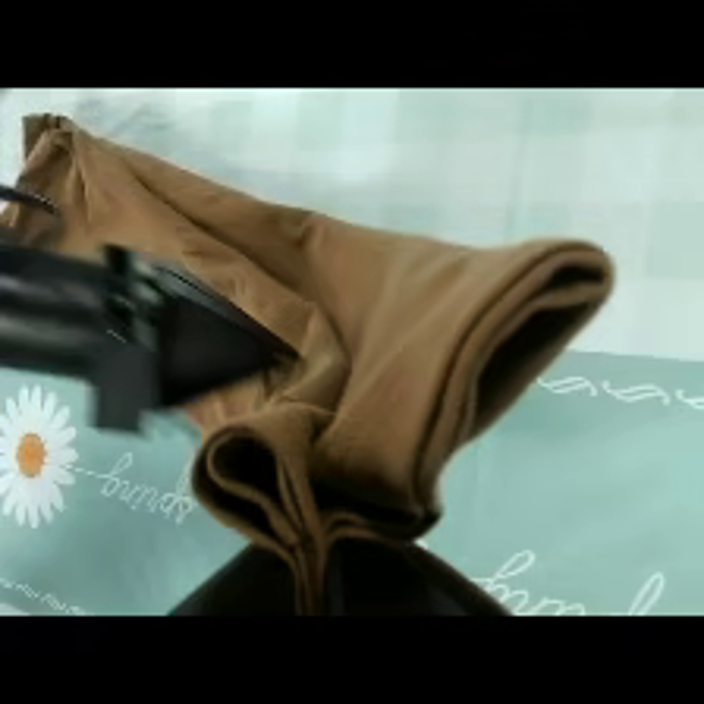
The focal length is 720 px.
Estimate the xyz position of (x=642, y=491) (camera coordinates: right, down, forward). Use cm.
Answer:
(17.2, 5.2, 36.9)

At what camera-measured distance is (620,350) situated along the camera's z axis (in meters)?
0.378

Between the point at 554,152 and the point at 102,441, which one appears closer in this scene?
the point at 554,152

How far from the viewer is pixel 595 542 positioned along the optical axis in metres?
0.380

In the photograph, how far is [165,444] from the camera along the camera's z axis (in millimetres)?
547

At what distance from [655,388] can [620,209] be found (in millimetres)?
96

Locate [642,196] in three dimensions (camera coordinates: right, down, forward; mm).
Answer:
(175, -101, 375)

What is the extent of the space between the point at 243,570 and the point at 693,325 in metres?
0.303

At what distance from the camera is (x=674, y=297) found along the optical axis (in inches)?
14.37

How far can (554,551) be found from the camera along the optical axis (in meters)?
0.390

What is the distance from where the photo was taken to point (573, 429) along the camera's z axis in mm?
389

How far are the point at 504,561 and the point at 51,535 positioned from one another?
1.286 ft

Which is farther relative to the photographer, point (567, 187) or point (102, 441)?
point (102, 441)

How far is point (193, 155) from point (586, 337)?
32.3 cm

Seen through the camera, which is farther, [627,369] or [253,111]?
[253,111]

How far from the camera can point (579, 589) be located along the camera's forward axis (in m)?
0.383

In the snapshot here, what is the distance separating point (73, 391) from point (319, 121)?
30.2cm

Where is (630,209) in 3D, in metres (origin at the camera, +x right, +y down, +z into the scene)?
(0.170, -0.095, 0.378)

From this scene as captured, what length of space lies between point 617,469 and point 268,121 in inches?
12.92

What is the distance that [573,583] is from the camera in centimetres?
38.4

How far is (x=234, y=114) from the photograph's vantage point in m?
0.528
